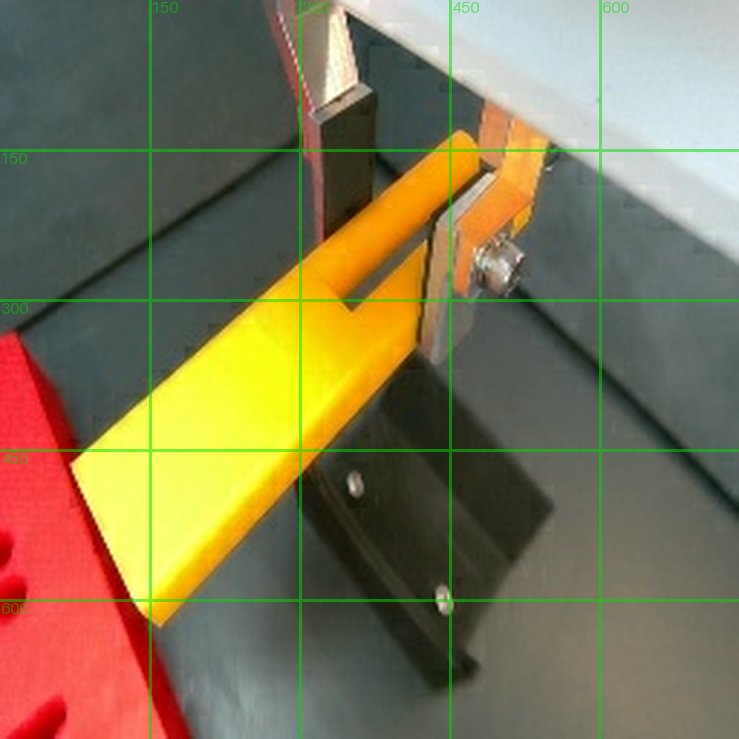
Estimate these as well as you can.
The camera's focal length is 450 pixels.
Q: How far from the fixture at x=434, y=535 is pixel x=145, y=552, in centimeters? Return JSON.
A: {"value_cm": 21.7}
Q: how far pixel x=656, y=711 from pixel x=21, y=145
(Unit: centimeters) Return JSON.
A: {"value_cm": 49.2}
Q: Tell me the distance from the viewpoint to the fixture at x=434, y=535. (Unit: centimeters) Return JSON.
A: {"value_cm": 28.8}
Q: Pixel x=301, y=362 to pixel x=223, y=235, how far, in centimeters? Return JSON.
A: {"value_cm": 28.6}
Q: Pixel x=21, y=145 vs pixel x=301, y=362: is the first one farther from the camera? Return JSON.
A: {"value": true}
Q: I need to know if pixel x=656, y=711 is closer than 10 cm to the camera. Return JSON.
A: {"value": false}
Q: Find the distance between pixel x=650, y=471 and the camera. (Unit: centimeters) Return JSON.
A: {"value_cm": 32.7}
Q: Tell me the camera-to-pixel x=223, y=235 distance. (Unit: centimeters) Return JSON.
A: {"value_cm": 38.3}
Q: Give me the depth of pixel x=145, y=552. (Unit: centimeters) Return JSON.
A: {"value_cm": 9.9}
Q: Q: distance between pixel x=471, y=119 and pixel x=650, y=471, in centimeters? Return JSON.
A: {"value_cm": 25.5}
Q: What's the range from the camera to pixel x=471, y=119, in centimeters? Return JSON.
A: {"value_cm": 39.0}
